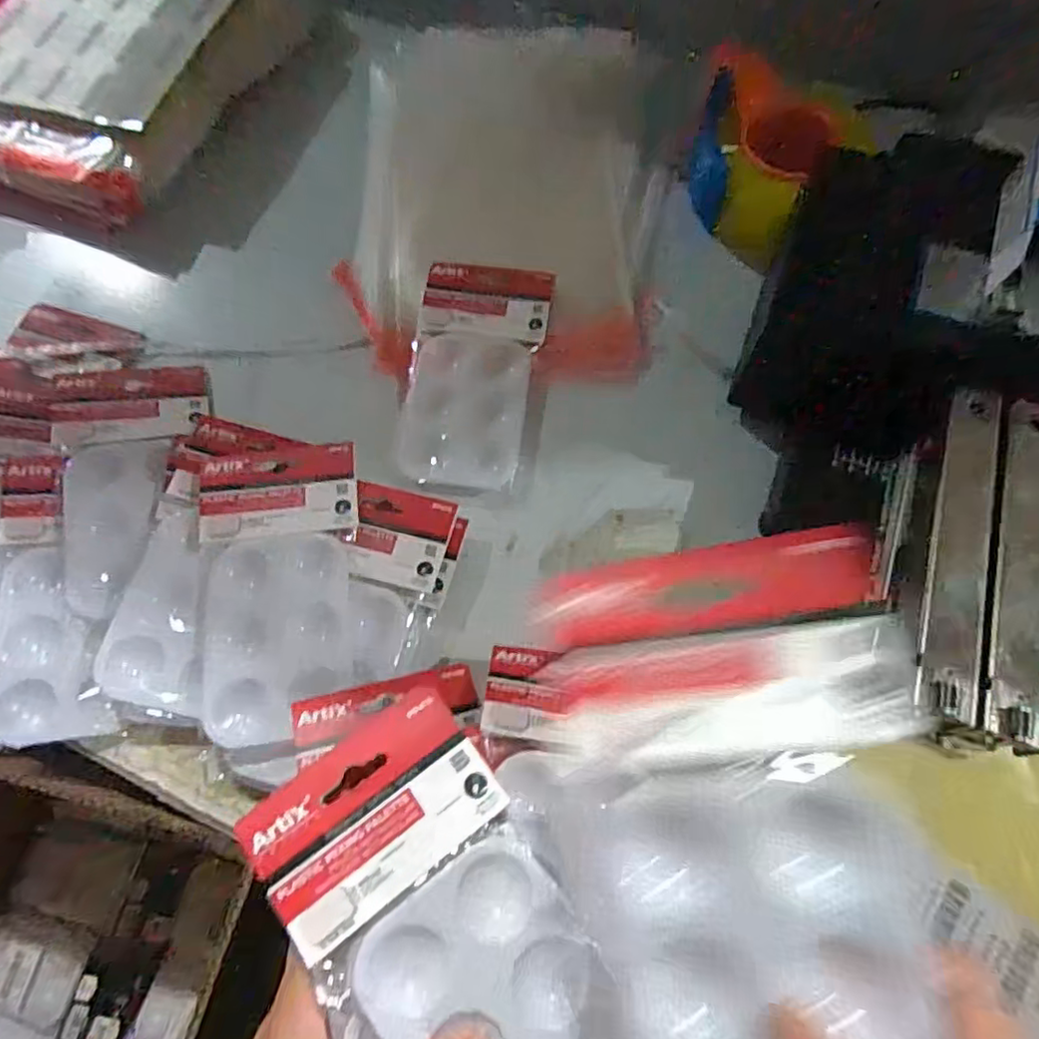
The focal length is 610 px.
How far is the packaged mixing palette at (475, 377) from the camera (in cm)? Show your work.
Opposite edges: (492, 265), (451, 490)
Real size: about 17.1 cm
Apparent size = sqrt((492 - 451)^2 + (490 - 265)^2) = 229 px
Depth = focal length * real size / apparent size = 610 * 17.1 / 229 = 45.6 cm
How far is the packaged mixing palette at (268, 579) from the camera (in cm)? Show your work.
Opposite edges: (277, 451), (277, 742)
Real size: about 18.3 cm
Apparent size = 742 - 451 = 291 px
Depth = focal length * real size / apparent size = 610 * 18.3 / 291 = 38.4 cm
